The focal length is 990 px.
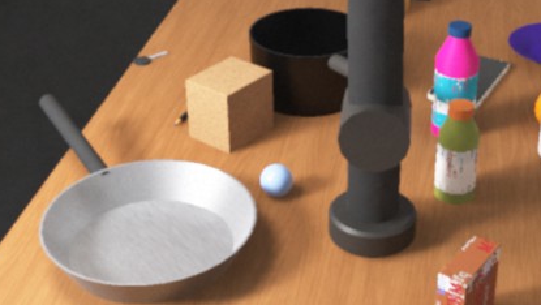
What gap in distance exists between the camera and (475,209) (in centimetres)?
119.7

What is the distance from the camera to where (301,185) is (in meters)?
1.250

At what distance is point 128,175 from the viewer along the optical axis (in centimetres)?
121.8

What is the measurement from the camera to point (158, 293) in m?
1.045

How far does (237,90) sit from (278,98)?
0.121 meters

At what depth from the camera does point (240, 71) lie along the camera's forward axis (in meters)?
1.330

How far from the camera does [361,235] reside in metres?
1.105

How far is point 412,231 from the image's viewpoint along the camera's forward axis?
3.702ft

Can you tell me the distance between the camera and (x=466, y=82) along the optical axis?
4.226ft

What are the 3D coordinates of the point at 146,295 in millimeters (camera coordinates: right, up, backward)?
(-128, -148, -1044)

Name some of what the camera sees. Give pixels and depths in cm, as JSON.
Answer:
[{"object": "box", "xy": [466, 292], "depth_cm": 95.2}, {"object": "ball", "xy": [277, 180], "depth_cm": 120.5}, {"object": "bottle", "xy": [456, 154], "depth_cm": 116.9}, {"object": "pan", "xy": [144, 223], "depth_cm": 118.3}]

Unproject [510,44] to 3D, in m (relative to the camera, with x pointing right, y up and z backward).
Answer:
(0.376, 0.168, -1.536)

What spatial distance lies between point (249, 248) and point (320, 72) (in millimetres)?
320
